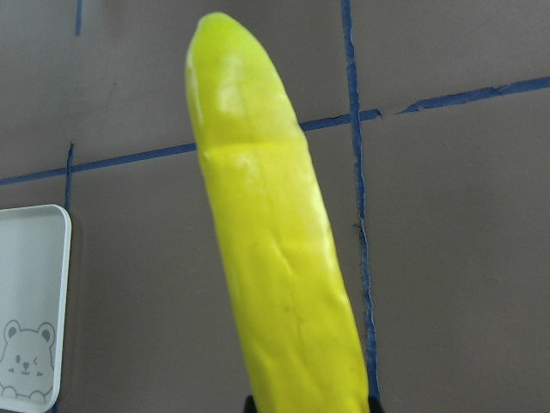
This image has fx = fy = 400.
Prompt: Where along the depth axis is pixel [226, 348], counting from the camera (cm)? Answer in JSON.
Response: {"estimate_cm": 42.1}

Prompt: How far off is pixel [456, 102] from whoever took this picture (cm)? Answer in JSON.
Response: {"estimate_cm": 36.7}

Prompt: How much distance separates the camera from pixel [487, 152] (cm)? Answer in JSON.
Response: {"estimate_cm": 35.1}

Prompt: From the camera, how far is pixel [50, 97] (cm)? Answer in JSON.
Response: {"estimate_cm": 59.4}

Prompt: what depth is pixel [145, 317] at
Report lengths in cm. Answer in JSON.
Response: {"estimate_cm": 46.7}

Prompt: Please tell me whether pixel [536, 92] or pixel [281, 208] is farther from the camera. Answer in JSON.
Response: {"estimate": "pixel [536, 92]"}

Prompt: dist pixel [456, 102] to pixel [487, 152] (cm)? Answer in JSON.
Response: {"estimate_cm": 5.5}

